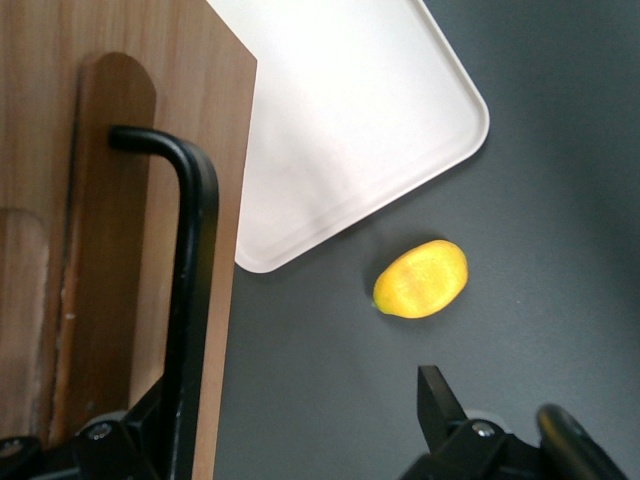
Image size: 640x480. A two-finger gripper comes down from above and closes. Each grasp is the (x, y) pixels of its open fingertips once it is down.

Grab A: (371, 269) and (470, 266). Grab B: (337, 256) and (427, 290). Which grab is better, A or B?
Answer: A

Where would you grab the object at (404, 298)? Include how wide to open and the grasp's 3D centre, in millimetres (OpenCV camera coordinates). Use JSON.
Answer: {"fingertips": [[394, 244], [442, 314]], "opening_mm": 74, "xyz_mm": [83, 34, 341]}

